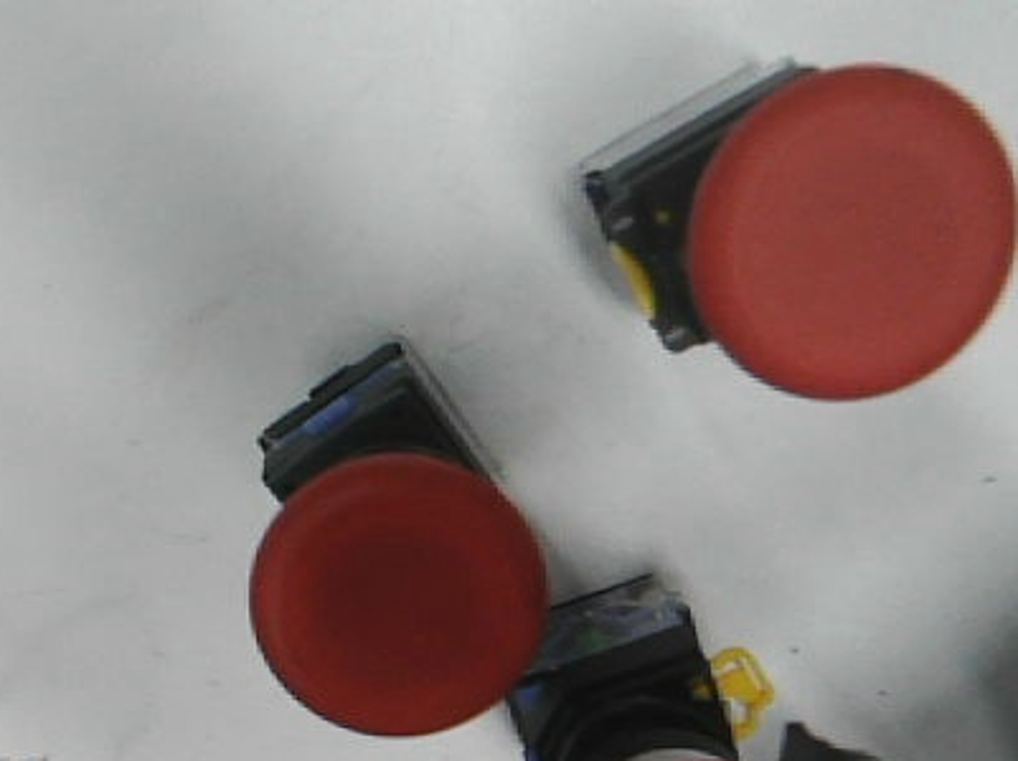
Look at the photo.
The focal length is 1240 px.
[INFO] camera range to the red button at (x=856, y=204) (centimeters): 14
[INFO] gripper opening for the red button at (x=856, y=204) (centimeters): 4
